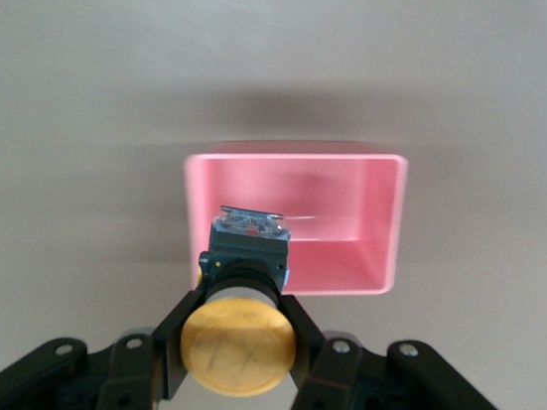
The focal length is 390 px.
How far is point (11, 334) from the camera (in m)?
0.374
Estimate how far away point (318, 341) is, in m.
0.115
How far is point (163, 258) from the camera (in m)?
0.354
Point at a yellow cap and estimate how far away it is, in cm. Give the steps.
Pixel: (237, 340)
Endpoints: (181, 346), (295, 346)
Size in the image = 295 - 181 = 114 px
Physical size ~ 3.6 cm
Depth = focal length * physical size / size in the image = 390 * 3.6 / 114 = 12.3 cm
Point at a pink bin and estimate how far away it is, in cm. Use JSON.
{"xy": [337, 192], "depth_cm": 33.4}
